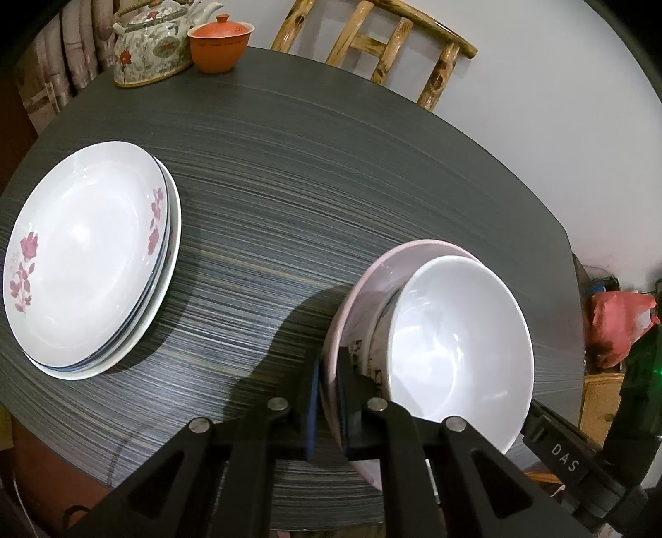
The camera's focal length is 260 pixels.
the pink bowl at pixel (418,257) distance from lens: 6 inches
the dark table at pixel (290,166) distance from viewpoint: 9 inches
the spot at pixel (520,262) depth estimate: 12 inches
